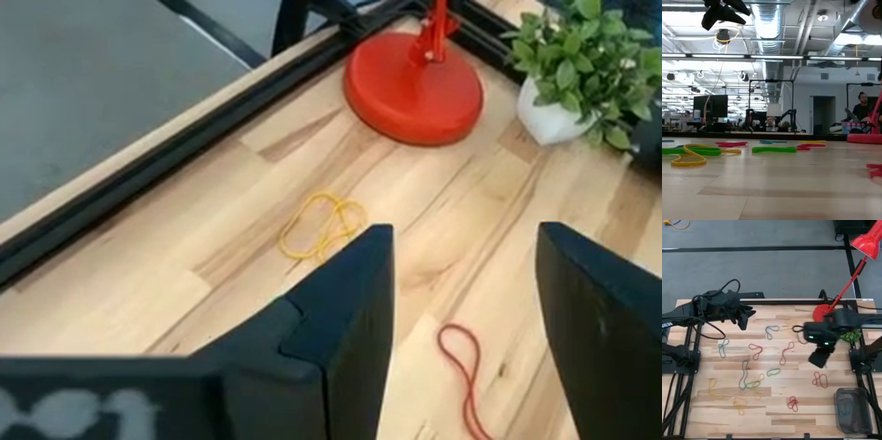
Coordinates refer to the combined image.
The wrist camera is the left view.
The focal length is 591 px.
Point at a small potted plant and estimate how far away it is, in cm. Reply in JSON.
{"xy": [586, 64], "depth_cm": 54.0}
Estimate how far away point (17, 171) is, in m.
1.371
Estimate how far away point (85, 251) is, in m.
0.416
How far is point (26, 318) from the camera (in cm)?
37.6
